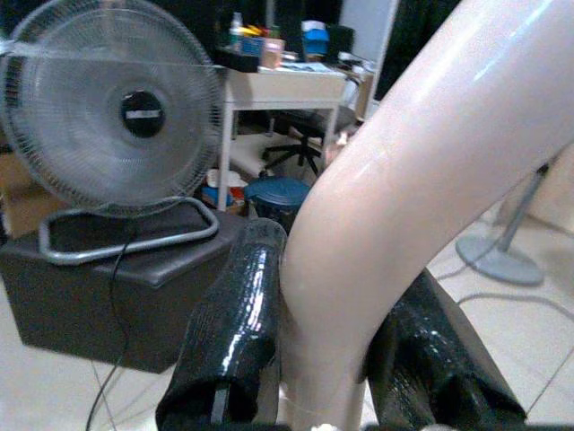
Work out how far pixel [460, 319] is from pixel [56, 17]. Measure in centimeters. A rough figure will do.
81 cm
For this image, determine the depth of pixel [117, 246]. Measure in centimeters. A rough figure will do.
81 cm
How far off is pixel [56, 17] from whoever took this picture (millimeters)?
645 mm
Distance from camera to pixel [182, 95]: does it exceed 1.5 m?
no
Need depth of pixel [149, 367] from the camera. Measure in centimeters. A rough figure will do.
89 cm
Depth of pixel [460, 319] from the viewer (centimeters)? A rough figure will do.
6 cm
